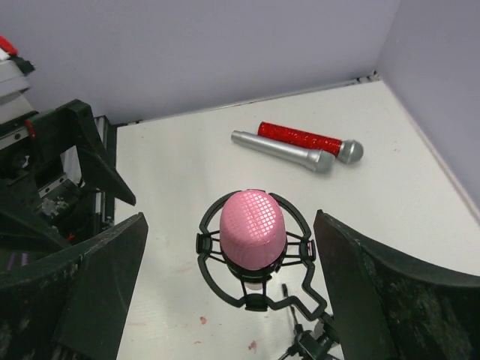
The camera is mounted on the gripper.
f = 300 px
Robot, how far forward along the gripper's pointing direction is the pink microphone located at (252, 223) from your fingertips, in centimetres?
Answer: 0.8 cm
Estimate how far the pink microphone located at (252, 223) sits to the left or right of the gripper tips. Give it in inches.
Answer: 0.5 in to the right
